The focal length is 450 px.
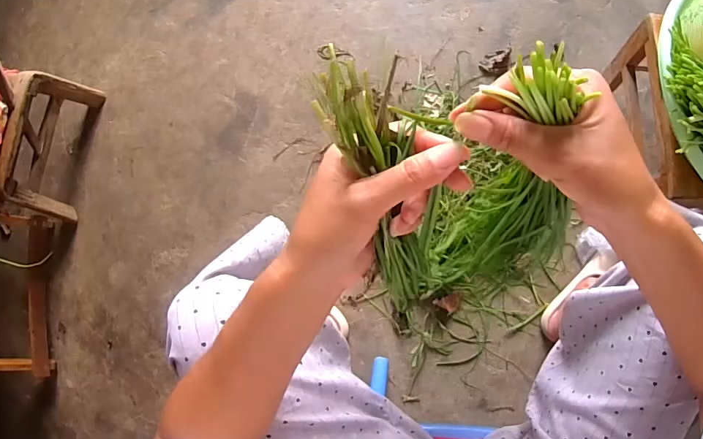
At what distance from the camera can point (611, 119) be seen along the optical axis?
0.208m

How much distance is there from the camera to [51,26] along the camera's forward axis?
3.419 feet

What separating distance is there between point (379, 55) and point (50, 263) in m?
0.964

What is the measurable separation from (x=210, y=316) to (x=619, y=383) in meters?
0.384

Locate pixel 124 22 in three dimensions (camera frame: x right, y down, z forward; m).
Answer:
(-0.610, -0.494, 0.993)

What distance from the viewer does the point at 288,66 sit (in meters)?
0.899

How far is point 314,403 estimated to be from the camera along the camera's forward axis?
0.410 meters

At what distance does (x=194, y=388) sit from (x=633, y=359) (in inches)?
14.97

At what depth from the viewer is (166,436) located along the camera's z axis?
32.1cm

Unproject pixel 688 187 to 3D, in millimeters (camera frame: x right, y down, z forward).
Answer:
(435, -28, 466)

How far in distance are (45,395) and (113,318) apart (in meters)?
0.405

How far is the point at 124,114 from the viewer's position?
3.156 ft

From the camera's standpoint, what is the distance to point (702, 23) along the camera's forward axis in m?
0.440

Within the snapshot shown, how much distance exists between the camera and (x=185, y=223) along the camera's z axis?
3.005 feet

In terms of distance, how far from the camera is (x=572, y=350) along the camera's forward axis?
49.5cm

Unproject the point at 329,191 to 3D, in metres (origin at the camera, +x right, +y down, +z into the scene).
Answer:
(-0.013, -0.016, 0.264)
